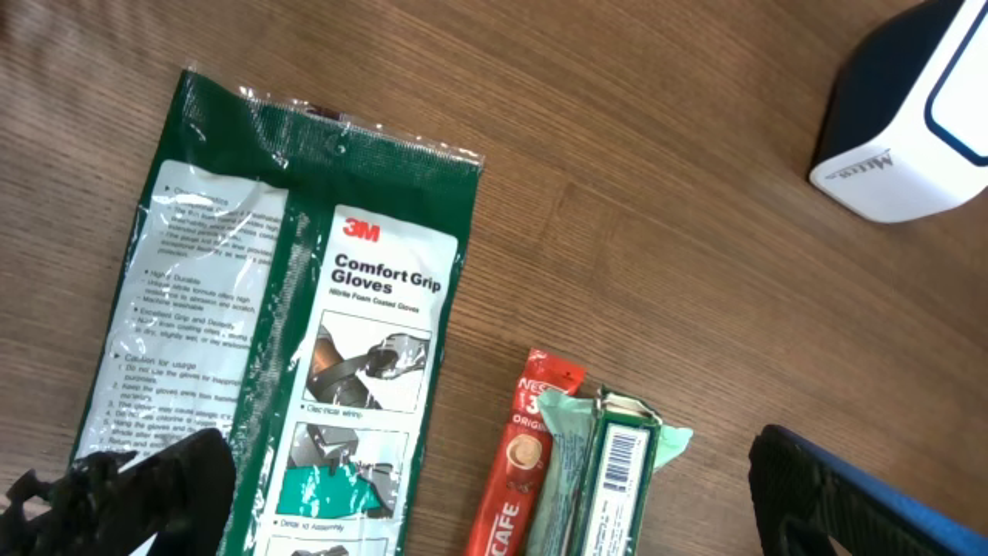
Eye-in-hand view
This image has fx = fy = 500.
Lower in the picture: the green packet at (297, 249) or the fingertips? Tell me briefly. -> In the picture, the fingertips appear lower than the green packet at (297, 249).
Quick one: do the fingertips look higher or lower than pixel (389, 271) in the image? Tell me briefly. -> In the image, the fingertips appear lower than pixel (389, 271).
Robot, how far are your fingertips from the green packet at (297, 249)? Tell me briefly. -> Approximately 15.1 cm.
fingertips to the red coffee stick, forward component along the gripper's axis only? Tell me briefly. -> 13.8 cm ahead.
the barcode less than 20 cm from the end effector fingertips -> yep
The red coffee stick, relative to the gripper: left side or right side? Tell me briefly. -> Right!
